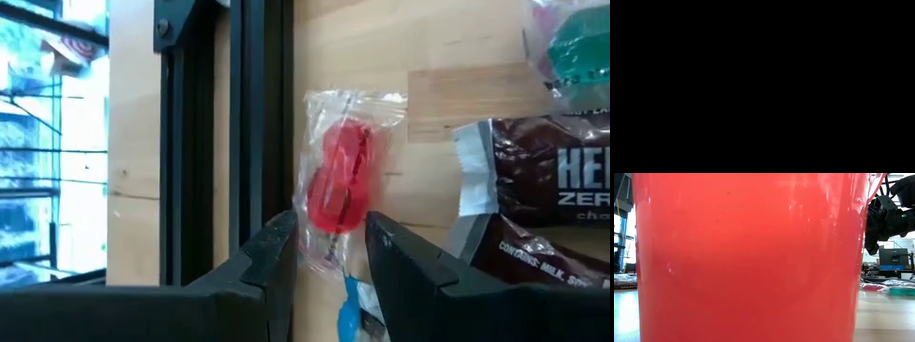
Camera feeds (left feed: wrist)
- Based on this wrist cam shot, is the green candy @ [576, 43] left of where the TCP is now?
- No.
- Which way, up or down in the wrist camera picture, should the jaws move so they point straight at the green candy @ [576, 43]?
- Up.
